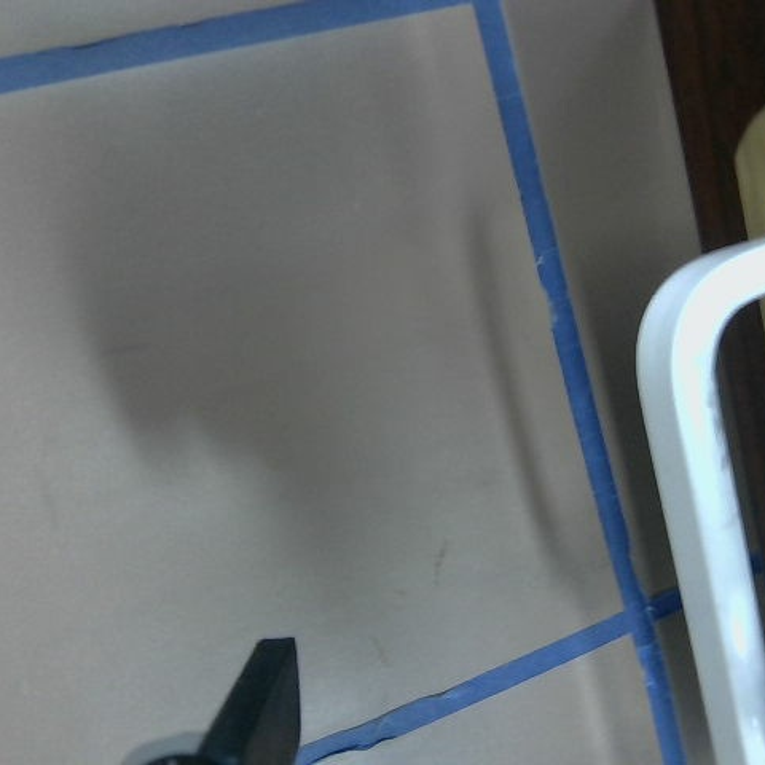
### Compute the x-y correction (end-effector frame, no approach) needed to point the gripper at the silver bent metal handle near (692, 306).
Move 3.7 cm to the right and 7.4 cm up.

### In the direction the gripper is pointing, how far off is the silver bent metal handle near (692, 306)?
0.7 cm ahead.

